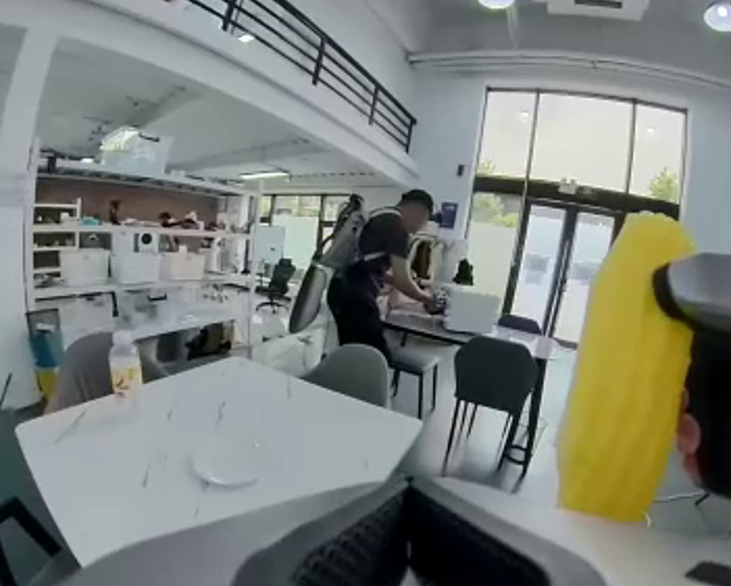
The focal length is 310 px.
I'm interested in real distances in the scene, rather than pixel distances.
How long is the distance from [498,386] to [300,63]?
3.741 meters

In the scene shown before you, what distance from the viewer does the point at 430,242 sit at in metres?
5.007

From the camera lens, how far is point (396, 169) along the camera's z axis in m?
4.900

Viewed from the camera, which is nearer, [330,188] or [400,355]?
[400,355]

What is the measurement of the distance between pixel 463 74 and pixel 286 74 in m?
3.767

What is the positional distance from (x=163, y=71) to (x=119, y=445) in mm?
2687

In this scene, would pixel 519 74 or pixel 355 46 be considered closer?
pixel 355 46

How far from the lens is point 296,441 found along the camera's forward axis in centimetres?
63.7

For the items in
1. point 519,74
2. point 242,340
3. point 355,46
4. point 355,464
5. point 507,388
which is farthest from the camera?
point 519,74

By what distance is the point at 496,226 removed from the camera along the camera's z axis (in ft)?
16.435

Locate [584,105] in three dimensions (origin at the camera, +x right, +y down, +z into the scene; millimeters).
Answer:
(3574, -3290, 4229)

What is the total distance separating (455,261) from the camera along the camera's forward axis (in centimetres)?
498.1

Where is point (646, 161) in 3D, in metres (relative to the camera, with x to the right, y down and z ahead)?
(4.418, -2.253, 3.778)

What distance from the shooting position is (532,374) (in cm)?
137.3

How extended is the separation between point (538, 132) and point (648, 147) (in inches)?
73.64

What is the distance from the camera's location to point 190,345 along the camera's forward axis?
9.412 feet

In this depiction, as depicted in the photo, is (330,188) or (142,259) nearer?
(142,259)

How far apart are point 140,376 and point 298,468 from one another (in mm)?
401

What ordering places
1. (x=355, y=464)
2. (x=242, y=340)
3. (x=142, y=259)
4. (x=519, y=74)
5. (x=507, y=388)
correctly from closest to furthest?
(x=355, y=464) → (x=507, y=388) → (x=142, y=259) → (x=242, y=340) → (x=519, y=74)

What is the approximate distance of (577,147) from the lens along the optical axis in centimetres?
433.4

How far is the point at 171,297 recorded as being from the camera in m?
2.609

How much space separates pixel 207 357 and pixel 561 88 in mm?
6537

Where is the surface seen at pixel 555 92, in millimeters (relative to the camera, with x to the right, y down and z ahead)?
(3146, -3555, 4441)
